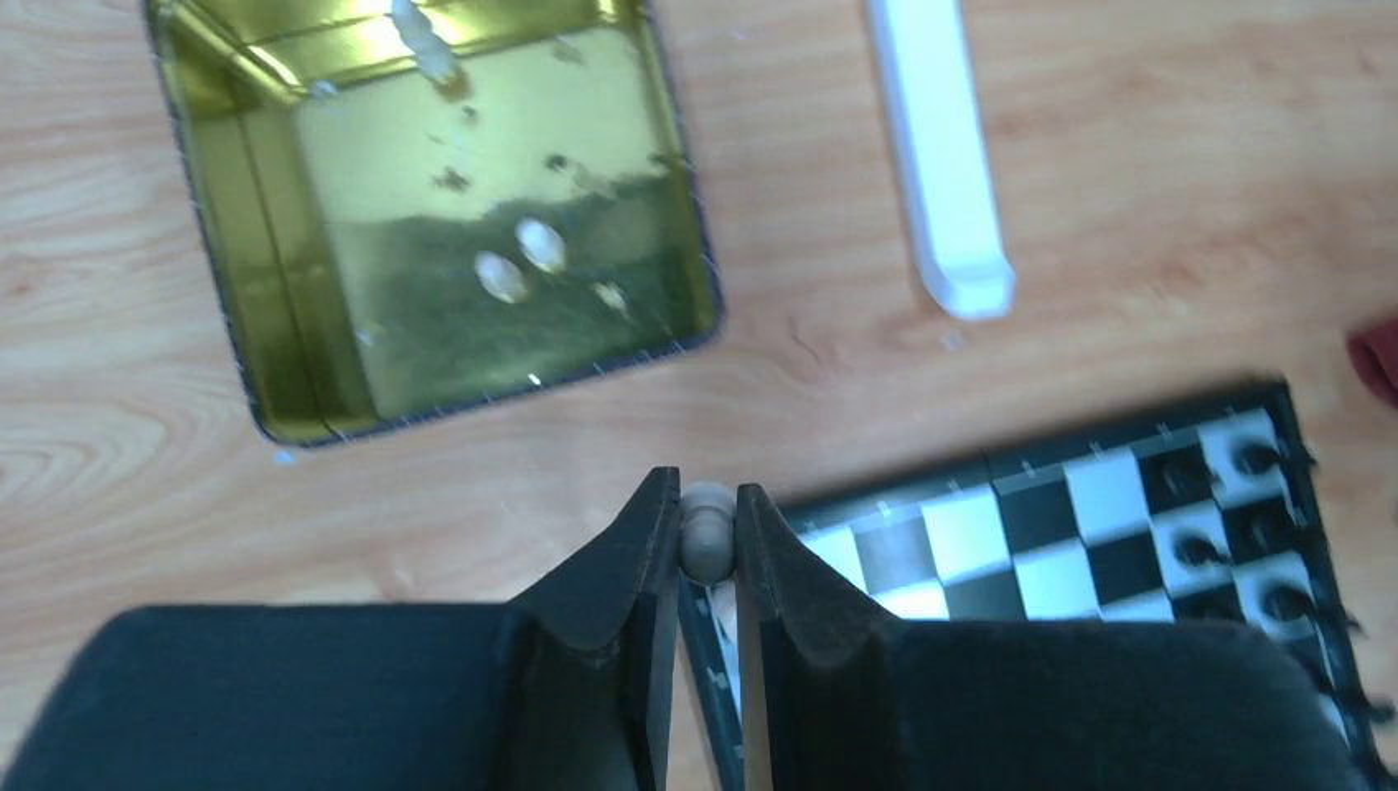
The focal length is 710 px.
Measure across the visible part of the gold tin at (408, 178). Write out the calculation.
Actual size ≈ 18.1 cm
Endpoints: (202, 231), (675, 110)
Size in pixels = √((675 − 202)² + (231 − 110)²) = 488 px
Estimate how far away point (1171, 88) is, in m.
0.32
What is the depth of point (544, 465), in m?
0.30
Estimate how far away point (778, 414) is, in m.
0.31
